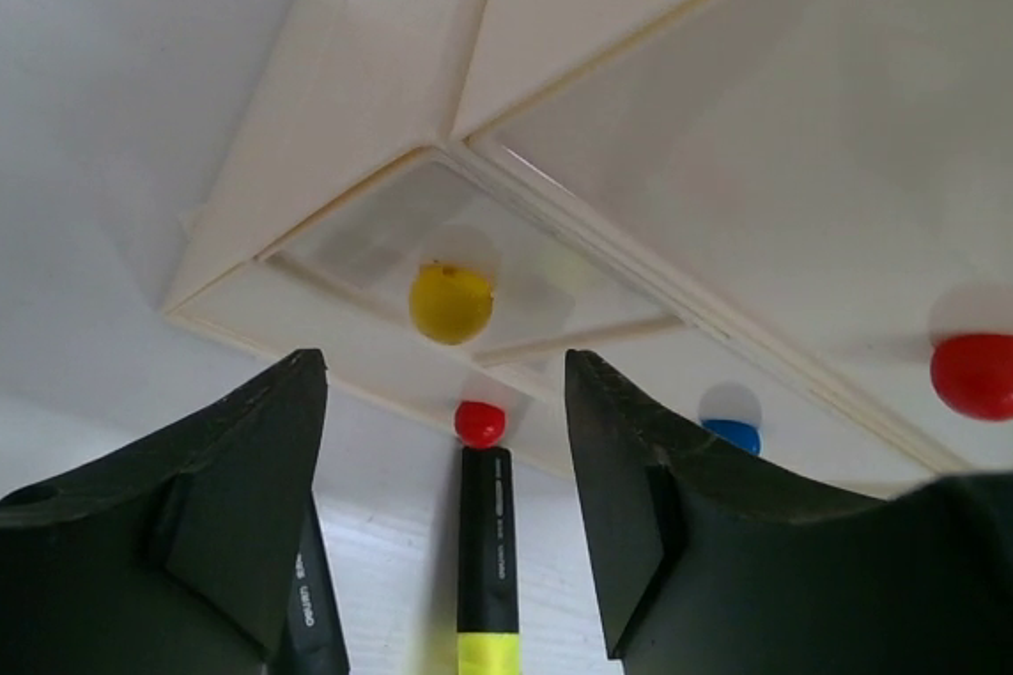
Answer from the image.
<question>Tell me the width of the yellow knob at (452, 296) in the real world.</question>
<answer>0.018 m</answer>
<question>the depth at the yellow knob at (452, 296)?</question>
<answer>0.153 m</answer>
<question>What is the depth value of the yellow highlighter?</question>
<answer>0.274 m</answer>
